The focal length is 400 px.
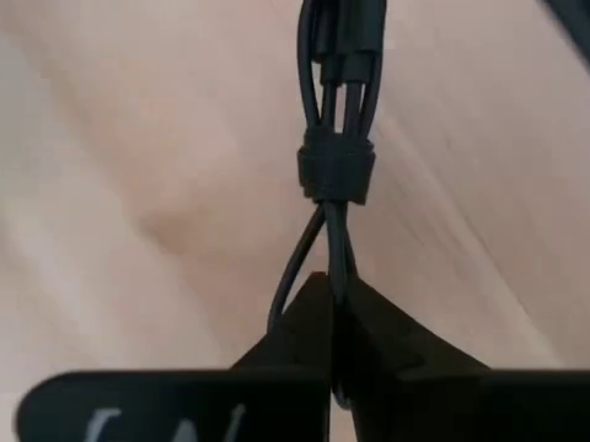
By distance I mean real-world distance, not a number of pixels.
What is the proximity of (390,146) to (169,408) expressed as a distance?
0.378 ft

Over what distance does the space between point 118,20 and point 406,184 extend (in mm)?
116

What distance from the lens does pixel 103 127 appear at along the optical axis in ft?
0.468

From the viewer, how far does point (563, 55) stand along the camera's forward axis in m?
0.127

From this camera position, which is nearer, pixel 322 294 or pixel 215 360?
pixel 322 294

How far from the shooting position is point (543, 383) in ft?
0.114

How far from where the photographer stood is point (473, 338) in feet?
0.440

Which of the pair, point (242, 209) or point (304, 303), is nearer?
point (304, 303)

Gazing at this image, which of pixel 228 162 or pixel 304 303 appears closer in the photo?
pixel 304 303

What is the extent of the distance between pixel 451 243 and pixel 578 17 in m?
0.083

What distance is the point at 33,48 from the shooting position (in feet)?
0.471

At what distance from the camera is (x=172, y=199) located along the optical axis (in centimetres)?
14.1

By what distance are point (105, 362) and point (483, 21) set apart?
17.8 centimetres

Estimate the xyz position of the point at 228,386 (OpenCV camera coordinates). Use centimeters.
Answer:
(-0.6, 1.5, 3.5)

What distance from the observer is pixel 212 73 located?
138 mm

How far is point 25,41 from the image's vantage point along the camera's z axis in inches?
5.66

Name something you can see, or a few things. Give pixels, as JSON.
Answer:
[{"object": "bundled black USB cable", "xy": [332, 160]}]

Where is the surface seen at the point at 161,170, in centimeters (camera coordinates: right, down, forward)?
(-4.7, -1.8, 14.1)
